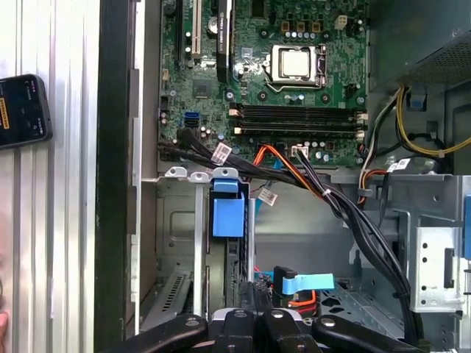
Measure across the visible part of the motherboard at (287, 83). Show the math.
Actual span ≈ 24.5 cm
Endpoints: (161, 83), (366, 83)
Span in the image = 366 - 161 = 205 px
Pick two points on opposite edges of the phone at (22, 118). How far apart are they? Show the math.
Actual span ≈ 7.9 cm
Endpoints: (16, 77), (27, 143)
Span in the image = sqrt((27 - 16)^2 + (143 - 77)^2) = 67 px
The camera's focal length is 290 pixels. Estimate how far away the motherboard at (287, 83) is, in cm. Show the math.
Depth = focal length * actual span / span in the image = 290 * 24.5 / 205 = 34.7 cm
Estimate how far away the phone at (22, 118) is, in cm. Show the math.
Depth = focal length * actual span / span in the image = 290 * 7.9 / 67 = 34.2 cm
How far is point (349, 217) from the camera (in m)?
0.281
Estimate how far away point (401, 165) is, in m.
0.277
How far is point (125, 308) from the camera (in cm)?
18.6
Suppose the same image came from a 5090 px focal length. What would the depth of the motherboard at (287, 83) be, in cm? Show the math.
Depth = focal length * actual span / span in the image = 5090 * 24.5 / 205 = 608.3 cm
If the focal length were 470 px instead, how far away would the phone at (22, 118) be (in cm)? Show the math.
Depth = focal length * actual span / span in the image = 470 * 7.9 / 67 = 55.4 cm
